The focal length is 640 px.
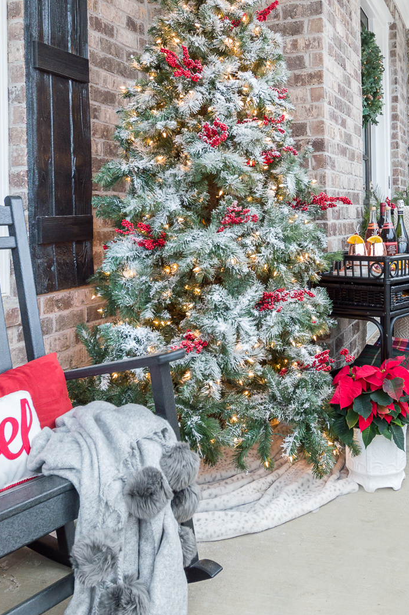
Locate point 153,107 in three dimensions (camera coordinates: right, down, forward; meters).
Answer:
(-0.19, -0.74, 2.36)

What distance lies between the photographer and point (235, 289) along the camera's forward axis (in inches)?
90.5

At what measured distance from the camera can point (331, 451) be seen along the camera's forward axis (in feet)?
7.48

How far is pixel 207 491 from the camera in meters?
2.27

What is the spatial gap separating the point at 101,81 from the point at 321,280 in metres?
1.30

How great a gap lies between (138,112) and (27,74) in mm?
426

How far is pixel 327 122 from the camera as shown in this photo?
2.96 metres

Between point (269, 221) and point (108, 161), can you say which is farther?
point (108, 161)

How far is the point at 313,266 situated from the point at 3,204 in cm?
119

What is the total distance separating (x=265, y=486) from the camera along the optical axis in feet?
7.54

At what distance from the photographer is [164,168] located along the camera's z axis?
7.59 feet

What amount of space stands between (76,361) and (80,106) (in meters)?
1.05

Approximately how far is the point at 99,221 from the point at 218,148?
771 millimetres

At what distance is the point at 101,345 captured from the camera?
94.6 inches

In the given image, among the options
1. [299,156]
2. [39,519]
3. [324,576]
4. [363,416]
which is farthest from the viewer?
[299,156]

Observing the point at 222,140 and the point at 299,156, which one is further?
the point at 299,156

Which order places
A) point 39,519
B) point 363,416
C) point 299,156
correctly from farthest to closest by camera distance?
point 299,156 > point 363,416 > point 39,519

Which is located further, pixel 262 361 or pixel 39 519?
pixel 262 361

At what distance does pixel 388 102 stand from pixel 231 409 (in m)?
4.23

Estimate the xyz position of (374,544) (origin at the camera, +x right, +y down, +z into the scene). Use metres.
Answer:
(0.50, 0.69, 1.89)

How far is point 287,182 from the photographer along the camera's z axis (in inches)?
94.7

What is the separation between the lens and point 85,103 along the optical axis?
264cm

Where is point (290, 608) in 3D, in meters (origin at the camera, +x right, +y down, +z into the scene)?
(0.21, 0.74, 1.60)
